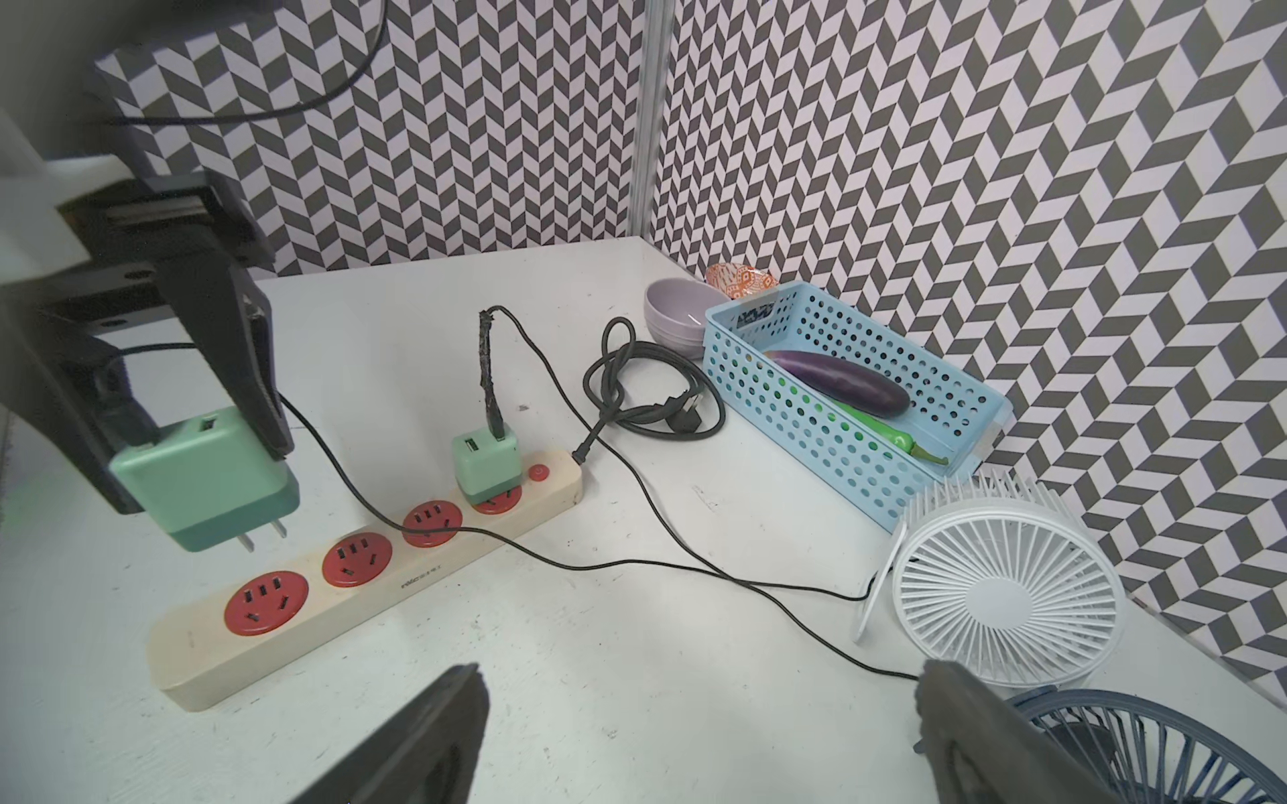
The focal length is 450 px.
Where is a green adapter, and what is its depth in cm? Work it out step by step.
Location: (202, 480)
Edge pixels: (175, 424), (237, 536)
Size in pixels = sqrt((237 - 175)**2 + (536 - 424)**2) = 128 px
Actual size ~ 5.4 cm
Distance = focal length * actual size / size in pixels = 450 * 5.4 / 128 = 19.0 cm
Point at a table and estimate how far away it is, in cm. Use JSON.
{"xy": [627, 660], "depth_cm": 29.9}
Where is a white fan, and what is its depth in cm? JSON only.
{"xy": [1002, 591], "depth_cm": 29.1}
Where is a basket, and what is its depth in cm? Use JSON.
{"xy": [800, 389], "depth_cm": 43.3}
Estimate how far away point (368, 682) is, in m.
0.26
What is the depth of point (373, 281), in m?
0.58
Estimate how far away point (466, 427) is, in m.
0.42
